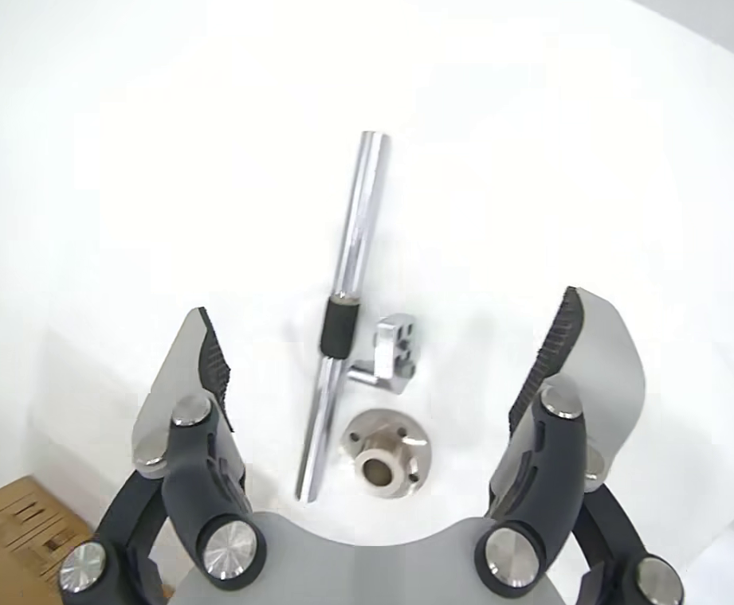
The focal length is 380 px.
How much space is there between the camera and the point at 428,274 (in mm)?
204

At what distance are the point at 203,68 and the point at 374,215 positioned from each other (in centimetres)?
13.4

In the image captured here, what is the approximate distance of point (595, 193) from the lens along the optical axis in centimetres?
17.2

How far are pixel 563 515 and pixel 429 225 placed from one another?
0.154 m

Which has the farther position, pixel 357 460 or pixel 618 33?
pixel 357 460

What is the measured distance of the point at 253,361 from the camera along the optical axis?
0.813 ft

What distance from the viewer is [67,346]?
29.1 cm

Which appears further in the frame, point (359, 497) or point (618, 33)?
point (359, 497)

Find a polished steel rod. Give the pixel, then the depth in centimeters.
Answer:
(355,265), 20.2 centimeters

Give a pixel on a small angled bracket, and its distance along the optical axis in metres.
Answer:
(394,349), 0.193 metres

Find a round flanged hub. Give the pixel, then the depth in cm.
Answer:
(382, 455), 21.3 cm

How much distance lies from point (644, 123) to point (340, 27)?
0.158 metres

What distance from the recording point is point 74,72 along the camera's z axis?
243 mm

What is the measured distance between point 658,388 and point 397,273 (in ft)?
0.492

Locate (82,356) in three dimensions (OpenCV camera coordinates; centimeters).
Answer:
(-21.4, 4.0, 28.8)

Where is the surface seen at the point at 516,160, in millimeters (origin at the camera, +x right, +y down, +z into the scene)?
(72, -70, 179)

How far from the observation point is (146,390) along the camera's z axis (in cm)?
27.7

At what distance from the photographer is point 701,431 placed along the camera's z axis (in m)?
0.180

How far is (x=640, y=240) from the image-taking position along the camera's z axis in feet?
0.561

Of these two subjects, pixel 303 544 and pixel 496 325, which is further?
pixel 496 325
